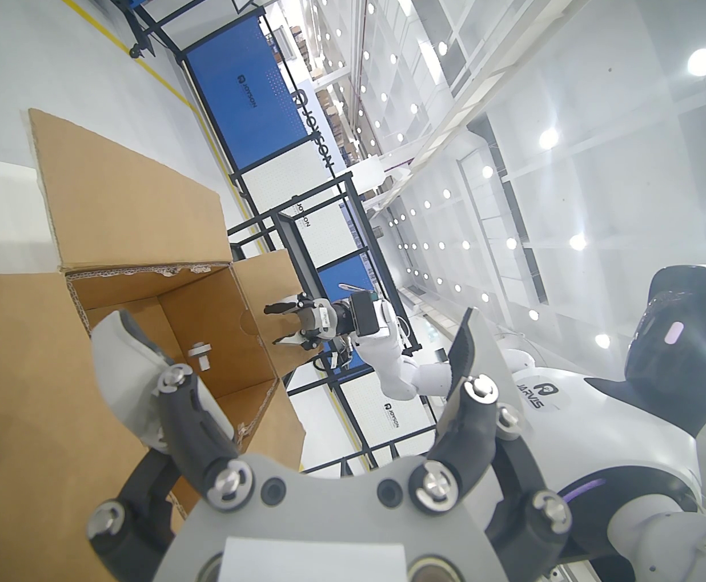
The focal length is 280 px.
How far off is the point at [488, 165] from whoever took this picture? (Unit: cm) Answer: 483.4 centimetres.
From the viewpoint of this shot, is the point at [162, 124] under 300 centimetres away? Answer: Yes.
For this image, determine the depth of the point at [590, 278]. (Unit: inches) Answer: 156.8 inches.
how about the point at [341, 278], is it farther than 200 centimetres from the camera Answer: Yes.
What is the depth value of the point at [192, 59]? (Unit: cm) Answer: 282.1 centimetres.
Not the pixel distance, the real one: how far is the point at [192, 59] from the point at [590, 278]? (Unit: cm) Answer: 581.5 centimetres.
